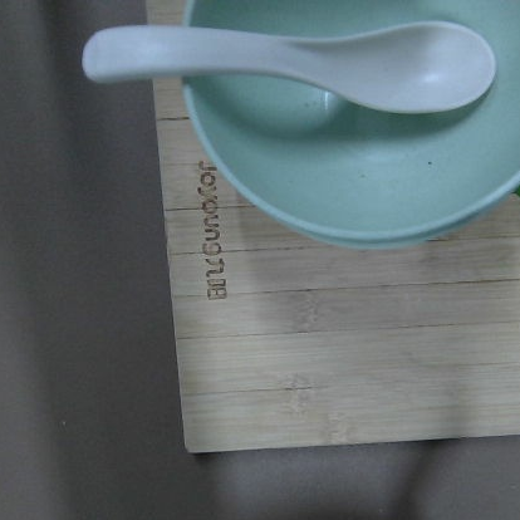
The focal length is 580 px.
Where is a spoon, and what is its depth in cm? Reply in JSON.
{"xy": [427, 65], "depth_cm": 22.7}
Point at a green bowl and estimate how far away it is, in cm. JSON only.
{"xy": [356, 176], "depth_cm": 23.7}
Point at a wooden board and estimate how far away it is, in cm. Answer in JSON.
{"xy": [324, 344], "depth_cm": 30.8}
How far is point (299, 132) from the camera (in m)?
0.239
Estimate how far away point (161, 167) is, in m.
0.294
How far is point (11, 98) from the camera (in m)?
0.300
